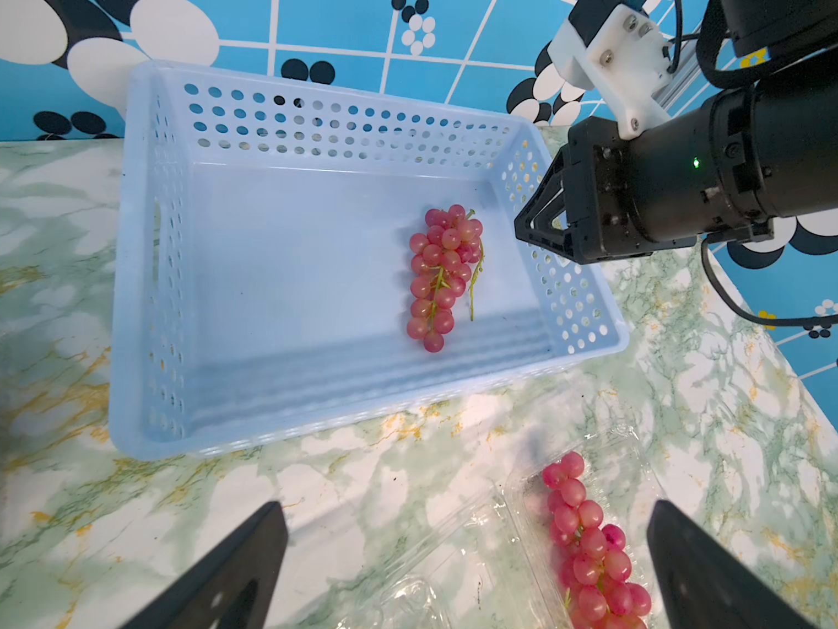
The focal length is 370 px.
**Question:** For alignment with the blue basket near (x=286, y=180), would you move the gripper left or right?
**Answer:** left

**Question:** Under 30 cm from my fingertips to the container near (x=469, y=600)?
**Answer:** yes

**Question:** The blue basket: how far in front of the fingers, along the direction the hand points, in cm? Roughly is fine. Just the number.
**Answer:** 30

**Question:** Is it an upward or downward move in the gripper's image to point at the blue basket?
**Answer:** up

